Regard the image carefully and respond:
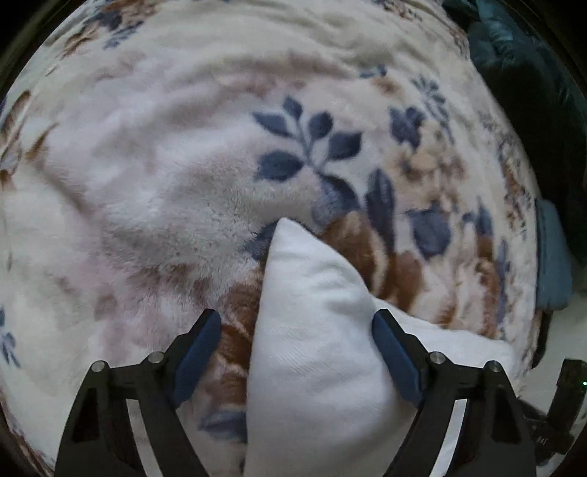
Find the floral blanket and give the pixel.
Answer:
(183, 165)

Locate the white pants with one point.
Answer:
(312,349)

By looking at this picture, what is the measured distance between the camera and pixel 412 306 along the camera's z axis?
130mm

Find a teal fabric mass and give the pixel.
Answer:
(513,48)
